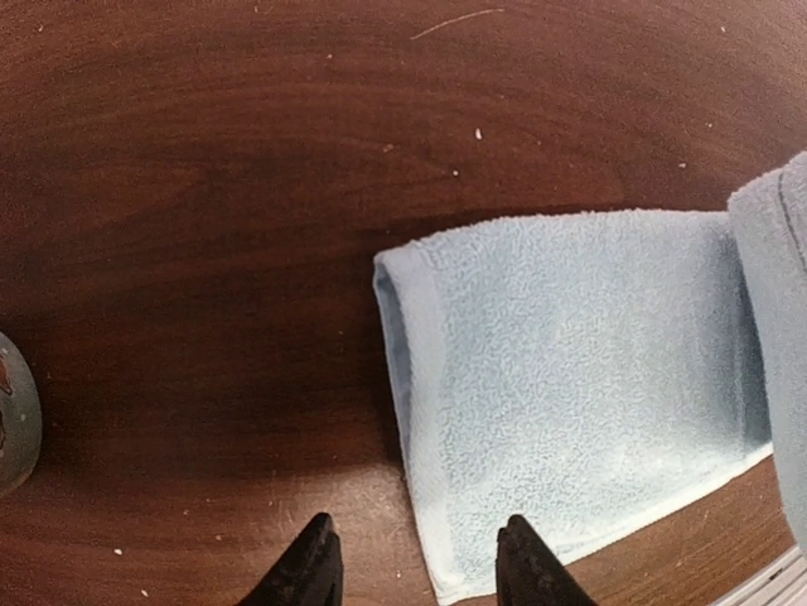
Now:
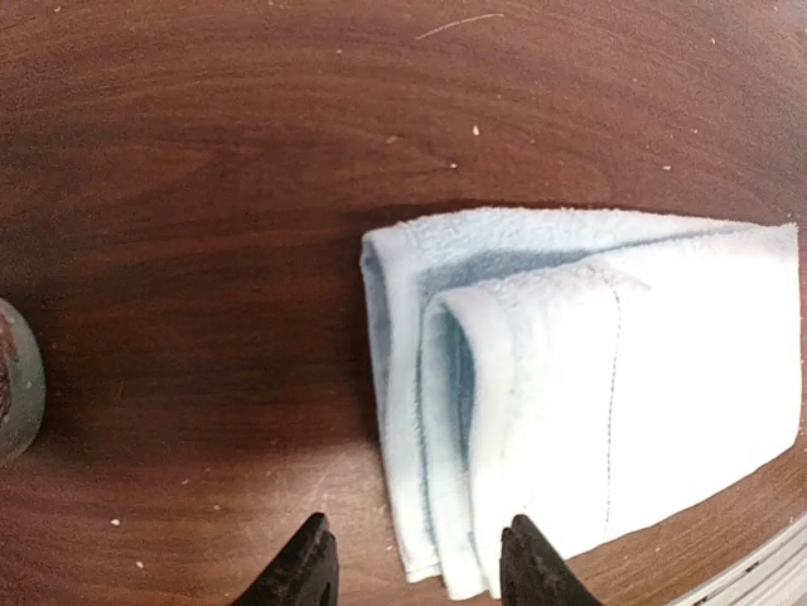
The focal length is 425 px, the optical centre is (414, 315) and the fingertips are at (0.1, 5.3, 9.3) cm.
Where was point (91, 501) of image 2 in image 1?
[94, 532]
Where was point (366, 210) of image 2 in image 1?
[363, 225]
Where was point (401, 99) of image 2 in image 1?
[397, 104]
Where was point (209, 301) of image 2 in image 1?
[203, 326]
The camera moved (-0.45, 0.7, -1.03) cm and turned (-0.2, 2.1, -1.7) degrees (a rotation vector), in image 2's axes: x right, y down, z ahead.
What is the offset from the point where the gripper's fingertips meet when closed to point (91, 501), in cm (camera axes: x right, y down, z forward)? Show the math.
Match in image 1: (94, 532)
Lens distortion: too large to triangulate
Depth ≈ 13.6 cm
Right of the camera ≈ -14.1 cm
Down from the camera ≈ 8.1 cm
Offset = (right, down, depth) - fingertips = (-14.1, 8.1, 13.6) - (0.1, 5.3, 9.3) = (-14.2, 2.8, 4.3) cm
Between the fingers? no
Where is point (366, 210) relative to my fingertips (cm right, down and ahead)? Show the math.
Match in image 1: (363, 225)
Lens distortion: small
Corrected for the turn = (363, 225) rotated by (0.2, -2.1, 1.7) degrees = (350, 221)
Parallax in x = 350 - 366 = -16 px
Pixels from centre = 350 - 414 = -64 px
Depth = (focal length · move right - pixels from centre · move ahead) / parallax = (425 · (-0.45) - (-64) · (-1.03)) / (-16) = (-191.25 - 65.92) / (-16) = -257.17 / (-16) = 16.1 cm
Right of the camera = (x - centre x) · depth / focal length = (366 - 414) · 16.1 / 425 = -1.8 cm
Down from the camera = (y - centre y) · depth / focal length = (210 - 315) · 16.1 / 425 = -4.0 cm
Offset = (right, down, depth) - fingertips = (-1.8, -4.0, 16.1) - (0.1, 5.3, 9.3) = (-1.9, -9.3, 6.8) cm
Between the fingers? no
